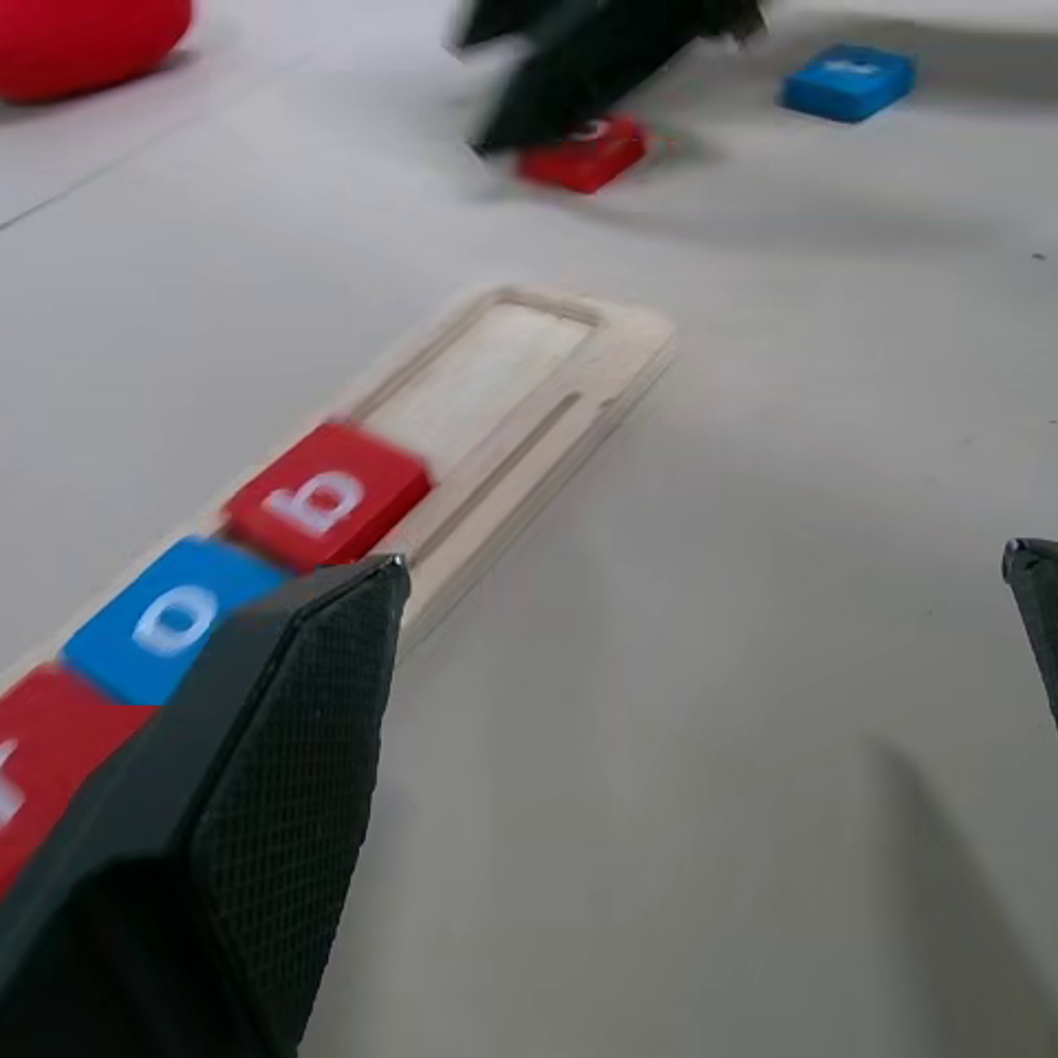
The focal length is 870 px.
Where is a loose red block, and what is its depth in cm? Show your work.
Location: (583, 153)
Edge pixels: (532, 184), (647, 135)
Size in the image = √((647 − 532)² + (184 − 135)²) = 125 px
Physical size ≈ 3.7 cm
Depth = focal length × physical size / size in the image = 870 × 3.7 / 125 = 25.8 cm
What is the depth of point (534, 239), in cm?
23.6
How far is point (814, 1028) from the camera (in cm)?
10.4
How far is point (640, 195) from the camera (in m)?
0.247
